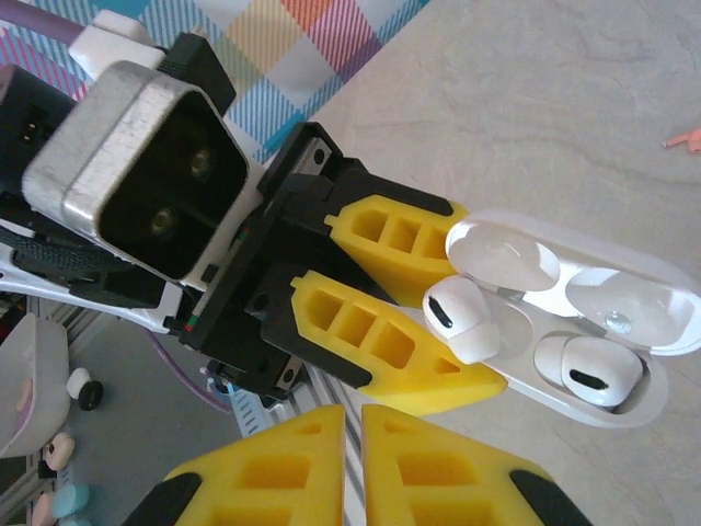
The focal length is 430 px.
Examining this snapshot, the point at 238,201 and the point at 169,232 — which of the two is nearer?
the point at 169,232

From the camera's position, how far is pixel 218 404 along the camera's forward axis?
22.30 inches

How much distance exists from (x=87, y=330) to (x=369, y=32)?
73.2cm

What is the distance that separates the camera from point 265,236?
14.3 centimetres

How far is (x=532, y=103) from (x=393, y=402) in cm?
47.1

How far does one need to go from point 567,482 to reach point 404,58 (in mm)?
555

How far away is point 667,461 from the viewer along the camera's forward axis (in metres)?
0.318

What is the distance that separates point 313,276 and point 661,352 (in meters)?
0.090

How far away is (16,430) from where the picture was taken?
748 mm

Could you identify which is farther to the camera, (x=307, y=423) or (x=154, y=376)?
(x=154, y=376)

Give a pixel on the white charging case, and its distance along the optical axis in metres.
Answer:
[659,384], 0.098 metres

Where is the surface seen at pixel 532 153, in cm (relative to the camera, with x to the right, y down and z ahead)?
(20.2, -11.9, 46.1)

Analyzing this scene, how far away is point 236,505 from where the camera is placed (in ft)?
0.189

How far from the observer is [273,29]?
62.0 centimetres

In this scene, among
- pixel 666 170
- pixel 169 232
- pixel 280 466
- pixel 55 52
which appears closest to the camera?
pixel 280 466

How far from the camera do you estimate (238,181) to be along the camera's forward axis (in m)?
0.125

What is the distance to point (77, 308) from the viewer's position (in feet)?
2.800

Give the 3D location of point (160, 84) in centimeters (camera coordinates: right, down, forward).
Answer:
(-4.0, -3.9, 9.3)
